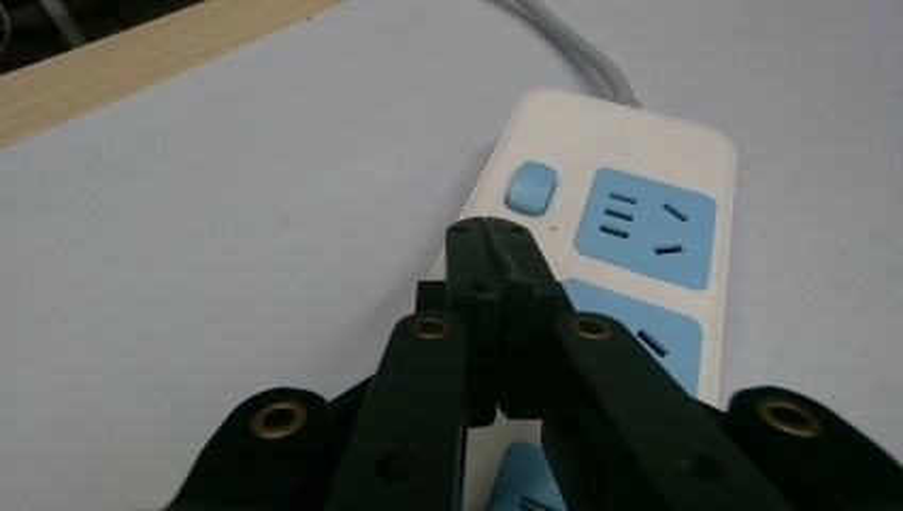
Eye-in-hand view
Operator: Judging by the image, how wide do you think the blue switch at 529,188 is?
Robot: 1.2 centimetres
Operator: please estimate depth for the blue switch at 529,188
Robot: 13.3 centimetres
